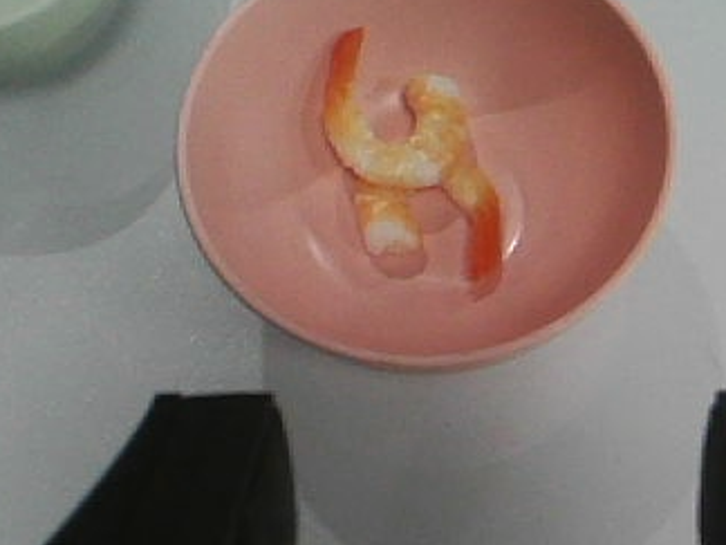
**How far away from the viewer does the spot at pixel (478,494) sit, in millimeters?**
317 mm.

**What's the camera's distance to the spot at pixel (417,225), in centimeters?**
About 33.8 cm.

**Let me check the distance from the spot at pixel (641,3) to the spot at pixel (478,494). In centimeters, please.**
Best guess: 18.0 cm.

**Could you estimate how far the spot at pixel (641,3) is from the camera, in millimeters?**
Approximately 376 mm.

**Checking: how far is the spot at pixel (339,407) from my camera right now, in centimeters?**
I'd estimate 33.2 cm.

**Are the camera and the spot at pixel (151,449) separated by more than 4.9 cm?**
yep

